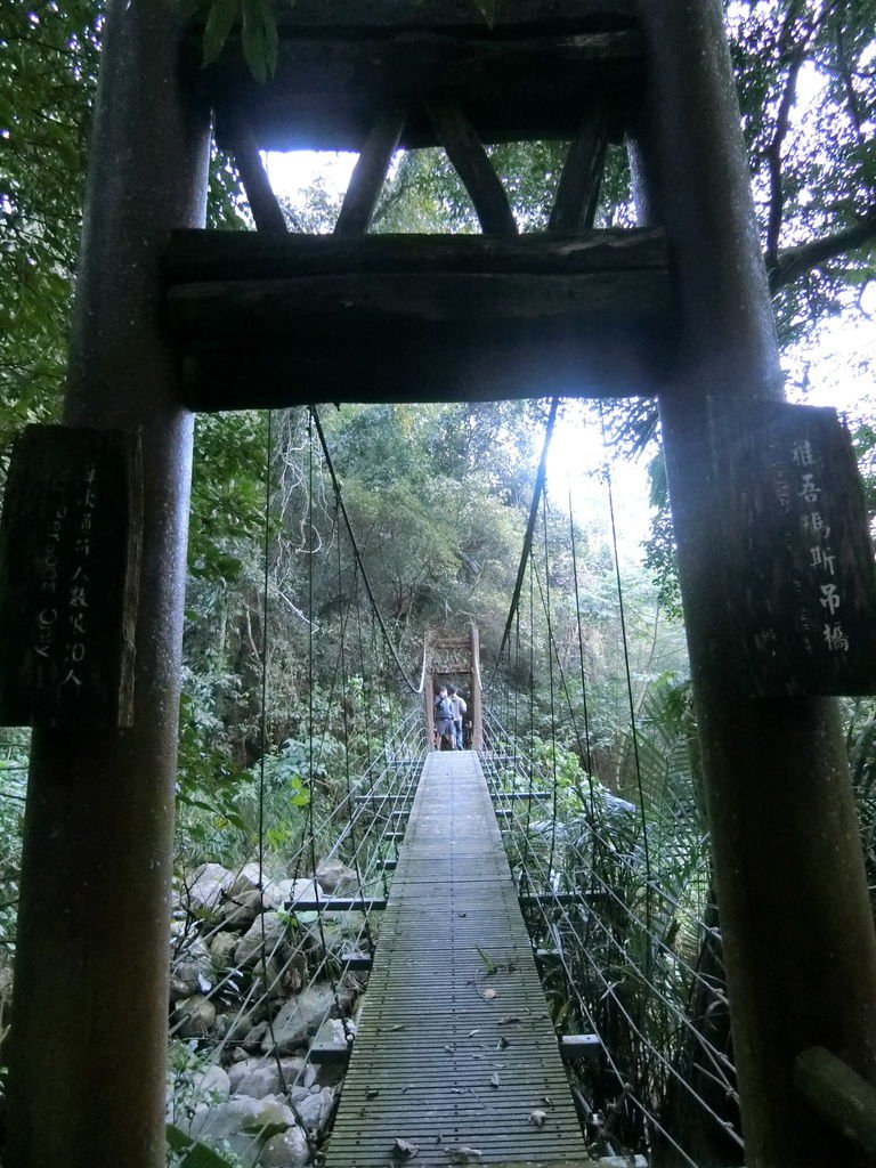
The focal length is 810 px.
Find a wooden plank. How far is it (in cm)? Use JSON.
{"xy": [407, 252], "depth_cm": 246.4}
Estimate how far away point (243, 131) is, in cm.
275.8
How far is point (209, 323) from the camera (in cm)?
243.7
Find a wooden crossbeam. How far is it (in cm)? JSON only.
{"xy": [418, 318], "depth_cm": 243.9}
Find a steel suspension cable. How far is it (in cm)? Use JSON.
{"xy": [627, 670], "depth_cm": 318.9}
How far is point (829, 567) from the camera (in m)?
2.115
